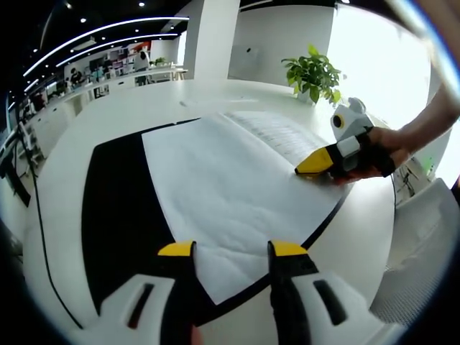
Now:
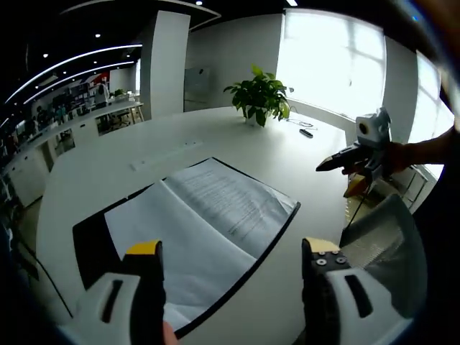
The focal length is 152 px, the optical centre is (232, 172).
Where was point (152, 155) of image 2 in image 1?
[205, 99]
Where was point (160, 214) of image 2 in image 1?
[219, 139]
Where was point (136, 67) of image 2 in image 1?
[179, 40]
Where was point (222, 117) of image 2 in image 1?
[273, 89]
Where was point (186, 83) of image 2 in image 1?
[232, 59]
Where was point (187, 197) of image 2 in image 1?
[253, 130]
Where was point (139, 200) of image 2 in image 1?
[192, 126]
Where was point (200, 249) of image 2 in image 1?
[273, 179]
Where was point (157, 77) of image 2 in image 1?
[203, 48]
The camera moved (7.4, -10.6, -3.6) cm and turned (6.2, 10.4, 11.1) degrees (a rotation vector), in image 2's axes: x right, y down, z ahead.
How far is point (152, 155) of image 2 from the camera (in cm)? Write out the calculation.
Same point in image 1: (205, 99)
Lens distortion: too large to triangulate
Depth by eye ≈ 49.7 cm
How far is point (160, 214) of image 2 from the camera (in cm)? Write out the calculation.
Same point in image 1: (219, 139)
Lens distortion: too large to triangulate
Depth by eye ≈ 28.2 cm
